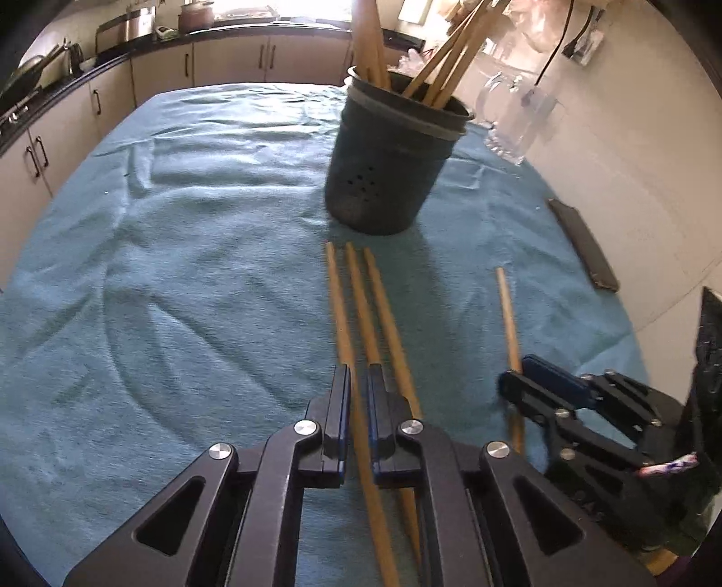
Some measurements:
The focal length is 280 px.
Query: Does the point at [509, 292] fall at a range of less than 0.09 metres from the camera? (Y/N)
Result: N
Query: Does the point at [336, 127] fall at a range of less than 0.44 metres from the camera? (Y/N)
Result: Y
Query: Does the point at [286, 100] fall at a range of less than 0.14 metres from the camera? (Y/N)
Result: N
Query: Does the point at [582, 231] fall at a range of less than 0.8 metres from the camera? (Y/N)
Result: Y
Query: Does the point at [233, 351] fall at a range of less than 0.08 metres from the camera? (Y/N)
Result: N
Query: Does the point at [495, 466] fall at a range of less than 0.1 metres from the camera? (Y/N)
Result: Y
